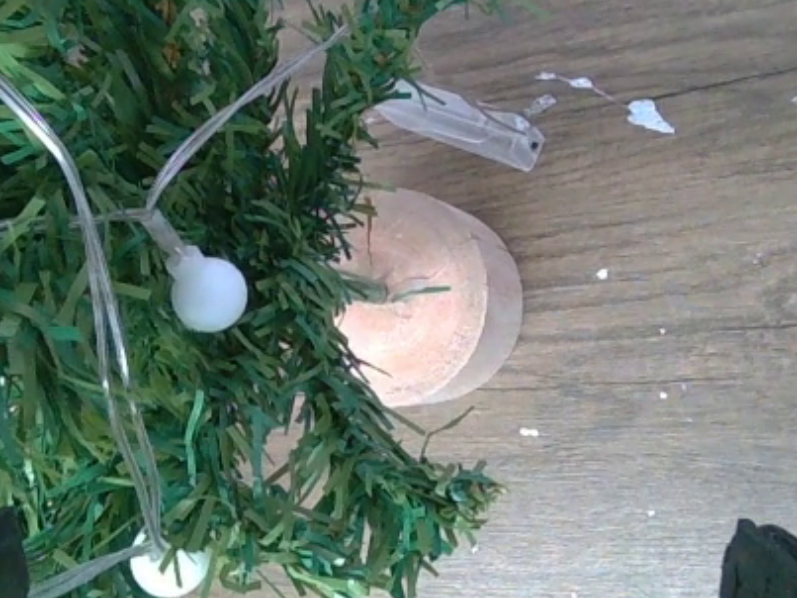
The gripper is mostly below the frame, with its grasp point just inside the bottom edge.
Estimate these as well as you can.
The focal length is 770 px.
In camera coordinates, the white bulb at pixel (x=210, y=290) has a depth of 16 cm.
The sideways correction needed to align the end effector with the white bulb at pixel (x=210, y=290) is 4 cm to the left.
